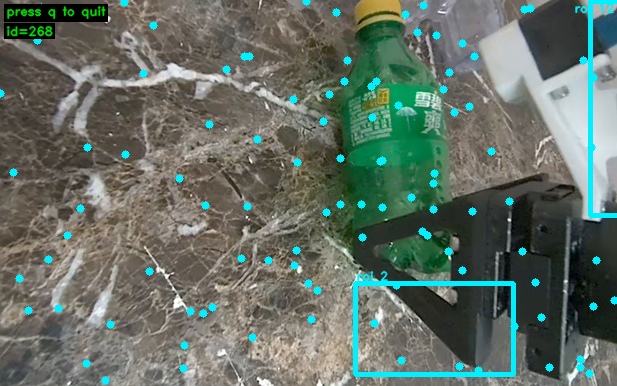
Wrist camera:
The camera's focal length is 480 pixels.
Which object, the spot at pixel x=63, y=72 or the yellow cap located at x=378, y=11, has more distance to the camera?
the yellow cap located at x=378, y=11

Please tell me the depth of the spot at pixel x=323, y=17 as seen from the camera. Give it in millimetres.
about 318 millimetres

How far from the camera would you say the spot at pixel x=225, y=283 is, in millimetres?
about 237 millimetres

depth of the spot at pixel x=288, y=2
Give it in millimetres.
about 296 millimetres

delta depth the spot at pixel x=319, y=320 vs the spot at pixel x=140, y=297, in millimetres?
about 63 millimetres

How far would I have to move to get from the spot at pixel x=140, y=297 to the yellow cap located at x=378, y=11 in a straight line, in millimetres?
about 201 millimetres

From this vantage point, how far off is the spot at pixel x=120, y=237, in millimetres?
about 206 millimetres

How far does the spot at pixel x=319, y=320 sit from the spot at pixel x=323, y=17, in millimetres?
about 183 millimetres

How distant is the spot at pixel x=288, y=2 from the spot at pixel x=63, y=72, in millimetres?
about 149 millimetres

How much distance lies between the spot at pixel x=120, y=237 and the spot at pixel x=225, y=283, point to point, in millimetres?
about 56 millimetres

